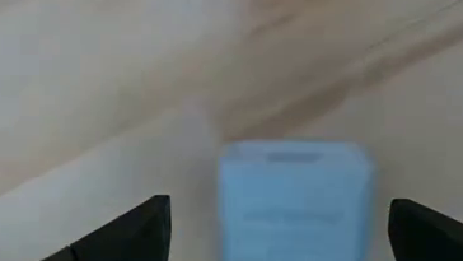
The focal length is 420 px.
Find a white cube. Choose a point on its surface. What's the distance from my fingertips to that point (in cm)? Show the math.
Where the fingertips would meet: at (283, 213), depth ≈ 10.9 cm
White cube: at (295, 239), depth ≈ 9.4 cm
Forward = object depth - fingertip depth = 9.4 - 10.9 = -1.5 cm
Right of the fingertips ≈ 0.1 cm
Down from the fingertips ≈ 0.3 cm
Distance = √(forward² + right² + down²) = √((-1.5)² + 0.1² + 0.3²) = 1.5 cm
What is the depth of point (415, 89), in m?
0.11
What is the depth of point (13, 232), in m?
0.13
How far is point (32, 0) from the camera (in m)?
0.11
